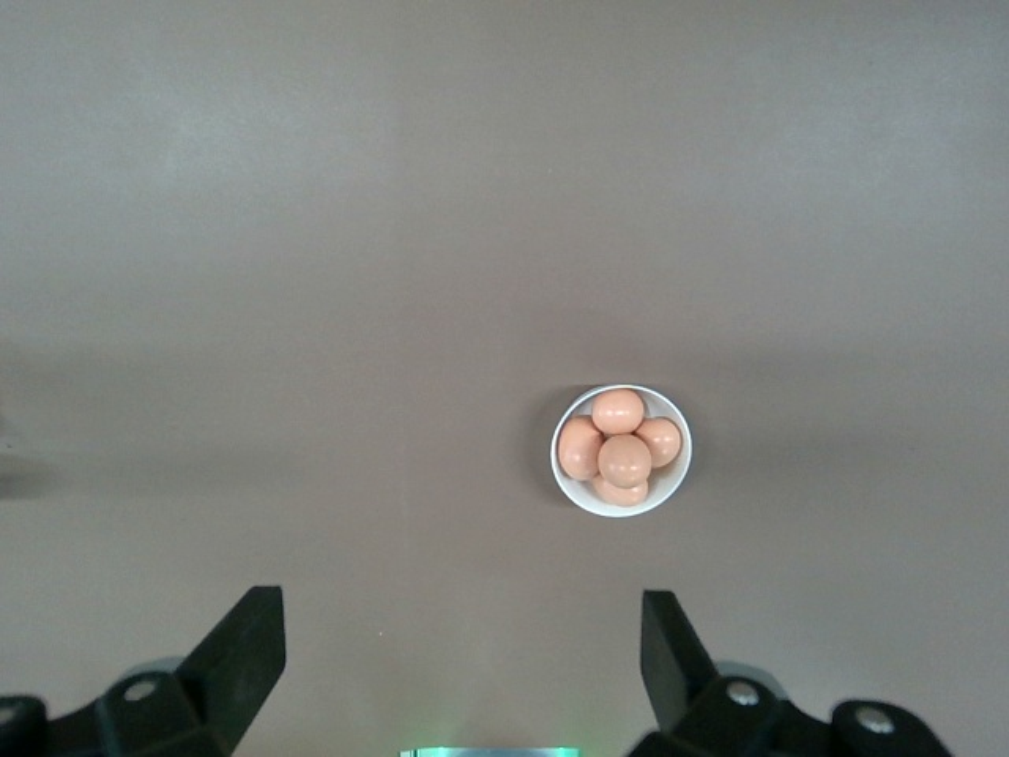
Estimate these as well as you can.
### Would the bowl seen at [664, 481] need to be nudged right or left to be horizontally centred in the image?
left

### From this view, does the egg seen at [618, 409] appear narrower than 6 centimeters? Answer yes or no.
yes

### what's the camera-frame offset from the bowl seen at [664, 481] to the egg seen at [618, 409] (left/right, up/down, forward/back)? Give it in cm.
left 4.5 centimeters / up 6.4 centimeters / back 2.8 centimeters

